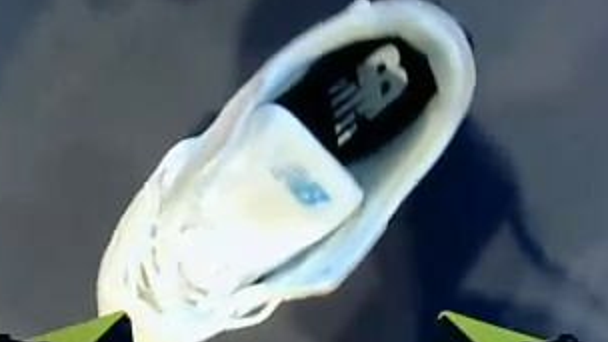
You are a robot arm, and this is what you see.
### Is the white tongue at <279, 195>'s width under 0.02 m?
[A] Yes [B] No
B

